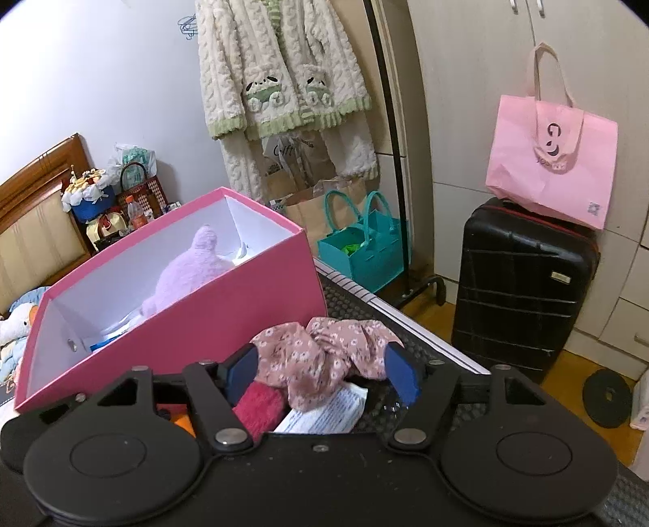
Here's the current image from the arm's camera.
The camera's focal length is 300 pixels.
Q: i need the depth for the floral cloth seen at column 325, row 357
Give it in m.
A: 0.203m
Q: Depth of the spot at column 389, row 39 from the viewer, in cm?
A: 76.1cm
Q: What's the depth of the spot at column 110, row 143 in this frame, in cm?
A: 103.1cm
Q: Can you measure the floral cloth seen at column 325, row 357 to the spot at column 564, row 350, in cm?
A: 107.1cm
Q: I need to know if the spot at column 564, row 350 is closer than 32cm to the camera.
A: no
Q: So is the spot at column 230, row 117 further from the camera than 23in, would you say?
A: yes
